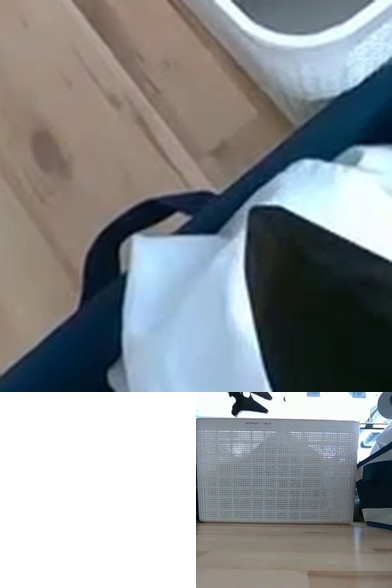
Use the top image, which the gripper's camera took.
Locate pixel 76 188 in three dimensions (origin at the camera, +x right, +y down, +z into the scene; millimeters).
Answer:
(-71, -4, 470)

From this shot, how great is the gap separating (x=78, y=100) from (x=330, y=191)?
9.75 inches

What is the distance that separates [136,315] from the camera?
0.27 meters

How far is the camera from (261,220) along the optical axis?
0.11 m

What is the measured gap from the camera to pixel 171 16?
1.564ft

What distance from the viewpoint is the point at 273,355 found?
10.2 cm

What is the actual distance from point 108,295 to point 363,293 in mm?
219

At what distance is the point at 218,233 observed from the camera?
274mm

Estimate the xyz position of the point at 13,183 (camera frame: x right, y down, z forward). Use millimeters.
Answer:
(-110, -7, 477)

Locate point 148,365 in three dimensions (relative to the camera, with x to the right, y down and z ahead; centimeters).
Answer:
(-1.6, 5.2, 26.1)

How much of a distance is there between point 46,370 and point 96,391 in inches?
1.53

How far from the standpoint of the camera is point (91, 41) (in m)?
0.48

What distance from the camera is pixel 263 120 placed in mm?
457

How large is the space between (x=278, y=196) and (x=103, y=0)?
268 mm

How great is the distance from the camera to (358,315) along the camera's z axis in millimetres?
81

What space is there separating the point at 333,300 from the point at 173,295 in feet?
0.60

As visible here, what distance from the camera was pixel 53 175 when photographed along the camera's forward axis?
473 mm
